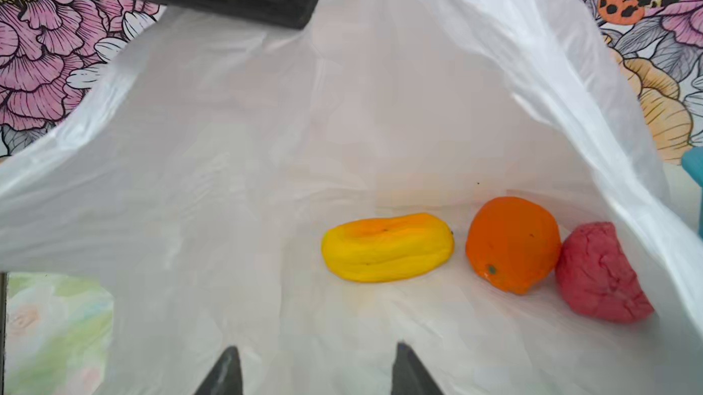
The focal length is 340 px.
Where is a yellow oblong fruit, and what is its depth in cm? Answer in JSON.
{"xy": [387, 247], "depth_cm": 31.5}
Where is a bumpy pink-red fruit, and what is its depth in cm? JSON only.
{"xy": [601, 274], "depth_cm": 25.6}
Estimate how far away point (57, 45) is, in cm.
40.3
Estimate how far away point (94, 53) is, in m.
0.428
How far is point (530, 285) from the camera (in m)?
0.285
